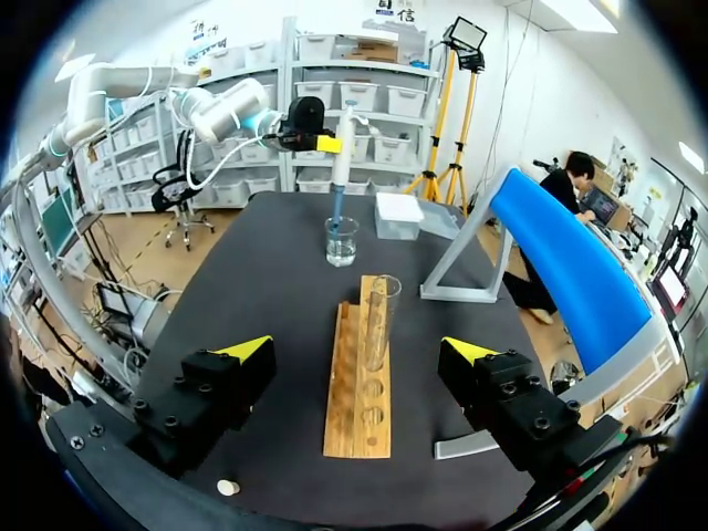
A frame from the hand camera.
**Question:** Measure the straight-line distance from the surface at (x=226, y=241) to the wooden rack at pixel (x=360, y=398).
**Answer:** 48.9 centimetres

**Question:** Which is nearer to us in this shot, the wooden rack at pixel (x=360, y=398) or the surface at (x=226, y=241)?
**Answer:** the wooden rack at pixel (x=360, y=398)

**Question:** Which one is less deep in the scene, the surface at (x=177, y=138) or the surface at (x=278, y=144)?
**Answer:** the surface at (x=278, y=144)

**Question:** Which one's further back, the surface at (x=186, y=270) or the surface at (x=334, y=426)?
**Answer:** the surface at (x=186, y=270)

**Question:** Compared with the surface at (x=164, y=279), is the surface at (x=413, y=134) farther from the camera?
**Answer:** yes

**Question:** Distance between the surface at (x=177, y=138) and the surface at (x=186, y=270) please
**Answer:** 129.9 centimetres

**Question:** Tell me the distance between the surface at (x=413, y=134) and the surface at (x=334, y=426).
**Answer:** 226.4 centimetres

